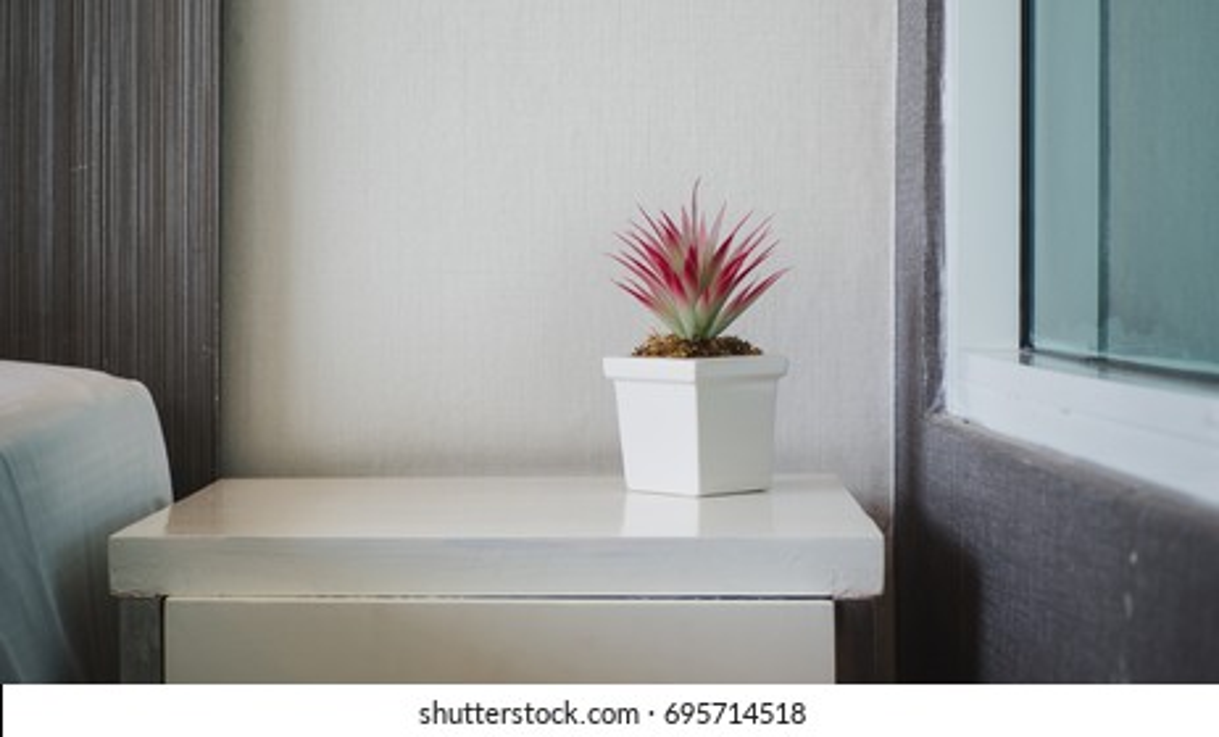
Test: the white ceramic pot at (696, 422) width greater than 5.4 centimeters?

Yes

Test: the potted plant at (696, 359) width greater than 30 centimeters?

No

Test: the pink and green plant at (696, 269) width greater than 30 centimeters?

No

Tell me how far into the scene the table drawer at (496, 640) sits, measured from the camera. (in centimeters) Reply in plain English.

The distance between the lens and the table drawer at (496, 640) is 138.3 centimeters.

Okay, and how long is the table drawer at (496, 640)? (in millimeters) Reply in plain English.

In real life, the table drawer at (496, 640) is about 394 millimeters long.

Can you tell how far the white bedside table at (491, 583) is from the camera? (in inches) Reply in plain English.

Seen from the camera, the white bedside table at (491, 583) lies at a depth of 54.8 inches.

